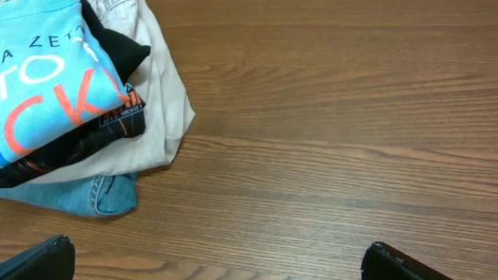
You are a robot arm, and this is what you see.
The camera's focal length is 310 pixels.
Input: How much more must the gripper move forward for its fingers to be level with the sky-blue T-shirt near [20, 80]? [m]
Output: 0.184 m.
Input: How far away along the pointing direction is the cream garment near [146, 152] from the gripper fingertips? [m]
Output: 0.246 m.
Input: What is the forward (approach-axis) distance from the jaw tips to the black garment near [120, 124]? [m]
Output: 0.235 m.
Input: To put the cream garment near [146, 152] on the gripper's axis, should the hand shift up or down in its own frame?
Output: Down.
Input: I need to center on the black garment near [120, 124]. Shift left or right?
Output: Left.
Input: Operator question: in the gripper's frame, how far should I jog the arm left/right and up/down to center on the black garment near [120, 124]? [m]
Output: Left by 0.108 m; down by 0.052 m.
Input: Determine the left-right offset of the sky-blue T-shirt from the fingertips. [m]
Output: Left by 0.170 m.
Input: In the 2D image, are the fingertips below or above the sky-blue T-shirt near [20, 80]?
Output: Below.
